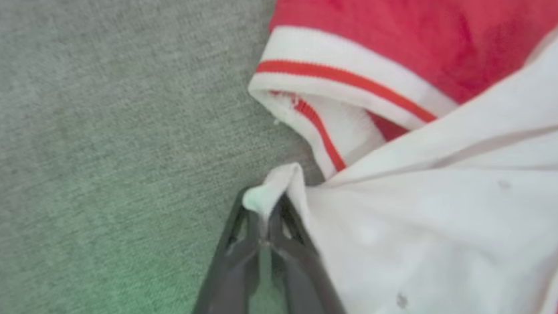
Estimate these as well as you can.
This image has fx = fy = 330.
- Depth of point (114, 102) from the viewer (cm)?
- Depth: 9.7 centimetres.
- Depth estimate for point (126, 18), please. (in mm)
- 98 millimetres, roughly.
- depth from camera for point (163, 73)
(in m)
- Approximately 0.099 metres.
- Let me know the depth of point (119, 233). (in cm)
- It's roughly 9.7 centimetres from the lens.
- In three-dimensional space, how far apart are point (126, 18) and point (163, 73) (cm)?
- Somewhere around 2.0 centimetres.
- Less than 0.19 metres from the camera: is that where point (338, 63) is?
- yes
